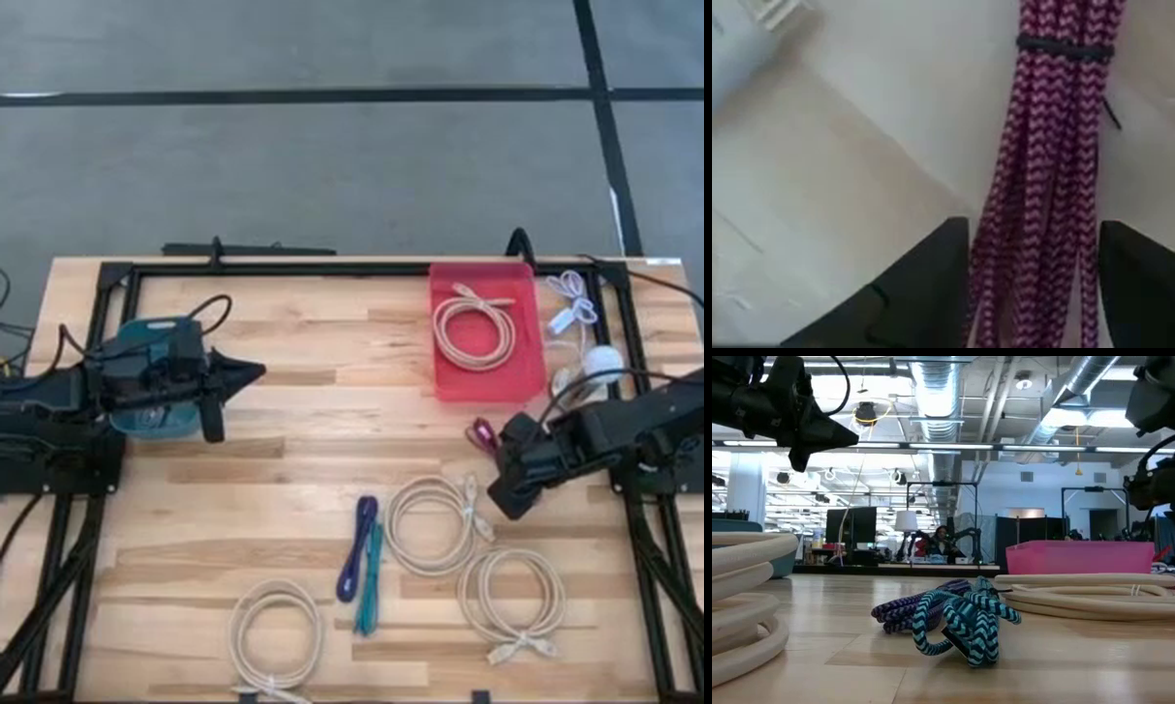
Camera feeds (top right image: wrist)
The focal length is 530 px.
1. Please tell me the depth of the surface at <864, 143> as seen from the camera. Use cm. No need to be exact.
12 centimeters from the camera.
2. Tell me how far into the scene the surface at <1051, 218> sits, measured from the camera. Use cm. No need to be exact.
Around 11 centimeters.
3. Can you tell how far the surface at <884, 164> is from the camera in cm? No need to be exact.
Around 12 centimeters.
4. How far is the surface at <1002, 326> from the surface at <828, 156> in cm? No need to be exact.
It comes to 5 centimeters.
5. What's the spatial distance between the surface at <864, 143> and the surface at <1167, 61> in cm? No need to be exact.
Straight line: 7 centimeters.
